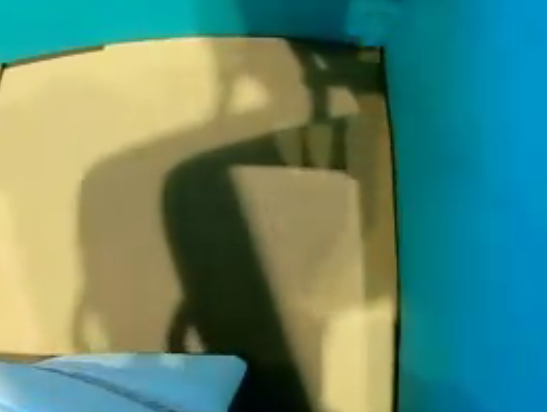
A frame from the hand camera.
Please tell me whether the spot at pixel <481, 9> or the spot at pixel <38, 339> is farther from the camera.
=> spot at pixel <38, 339>
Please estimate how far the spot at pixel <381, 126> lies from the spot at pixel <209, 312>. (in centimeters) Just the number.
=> 11.9
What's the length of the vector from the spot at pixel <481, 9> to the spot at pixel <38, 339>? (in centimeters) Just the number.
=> 21.6
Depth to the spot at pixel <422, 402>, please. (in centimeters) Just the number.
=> 14.5
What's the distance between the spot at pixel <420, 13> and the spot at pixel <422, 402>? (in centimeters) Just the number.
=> 15.5
